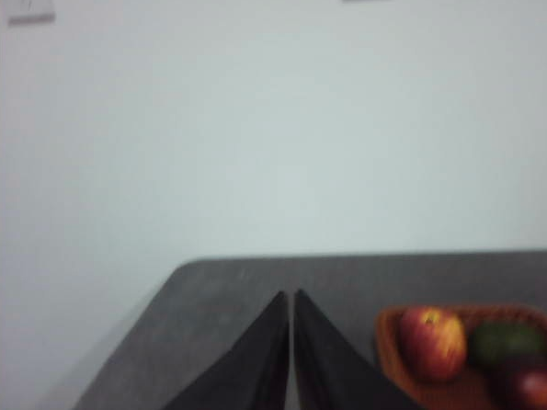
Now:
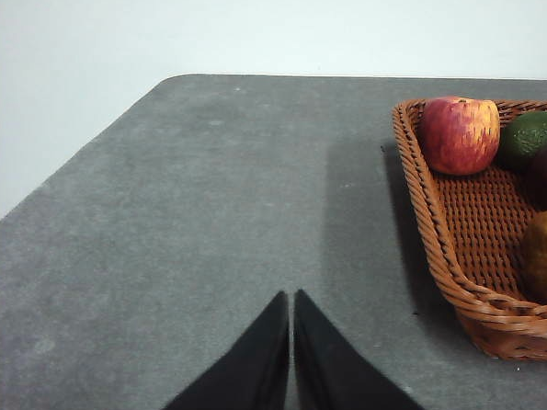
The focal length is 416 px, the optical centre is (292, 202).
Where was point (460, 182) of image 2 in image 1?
[439, 388]
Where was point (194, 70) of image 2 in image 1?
[204, 256]
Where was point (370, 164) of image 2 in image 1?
hidden
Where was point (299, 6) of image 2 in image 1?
[292, 205]
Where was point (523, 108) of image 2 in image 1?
[484, 315]
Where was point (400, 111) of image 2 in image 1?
[382, 321]
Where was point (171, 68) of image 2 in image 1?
[184, 256]
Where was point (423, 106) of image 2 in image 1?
[399, 318]
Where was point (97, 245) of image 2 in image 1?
out of view
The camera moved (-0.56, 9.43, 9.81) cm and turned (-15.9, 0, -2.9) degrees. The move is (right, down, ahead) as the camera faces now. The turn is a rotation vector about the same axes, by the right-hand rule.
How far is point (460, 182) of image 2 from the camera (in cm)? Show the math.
Same point in image 1: (439, 388)
Lens distortion: small
Corrected for the turn = (439, 388) rotated by (15.9, 0, 2.9) degrees = (421, 268)
Shift in y = 268 − 182 = 86 px
Pixels from centre = 268 − 202 = 66 px
Depth = (focal length × move down − pixels from centre × move ahead) ÷ shift = (416 × 9.43 − 66 × 9.81) ÷ 86 = (3922.88 − 647.46) ÷ 86 = 3275.42 ÷ 86 = 38.1 cm
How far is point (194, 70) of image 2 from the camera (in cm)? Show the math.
Same point in image 1: (204, 256)
Lens distortion: small
Corrected for the turn = (204, 256) rotated by (15.9, 0, 2.9) degrees = (204, 135)
Shift in y = 135 − 70 = 65 px
Pixels from centre = 135 − 202 = -67 px
Depth = (focal length × move down − pixels from centre × move ahead) ÷ shift = (416 × 9.43 − (-67) × 9.81) ÷ 65 = (3922.88 − (-657.27)) ÷ 65 = 4580.15 ÷ 65 = 70.5 cm
